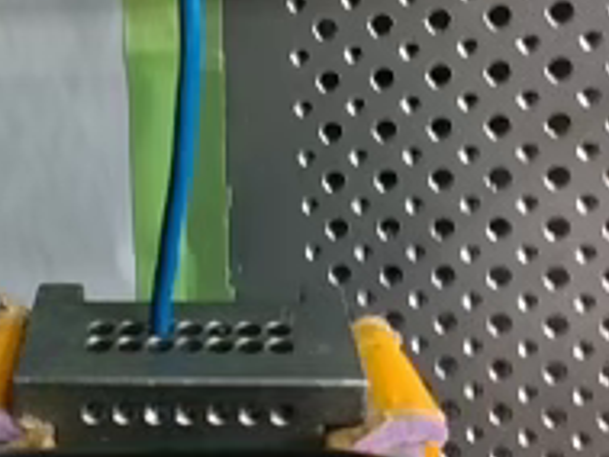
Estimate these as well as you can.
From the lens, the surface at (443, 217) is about 38 centimeters away.
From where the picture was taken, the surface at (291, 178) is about 38 centimeters away.
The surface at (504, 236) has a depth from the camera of 38 centimeters.
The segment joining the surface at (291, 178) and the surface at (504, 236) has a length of 8 centimeters.
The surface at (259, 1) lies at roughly 36 centimeters from the camera.
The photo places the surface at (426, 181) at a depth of 38 centimeters.
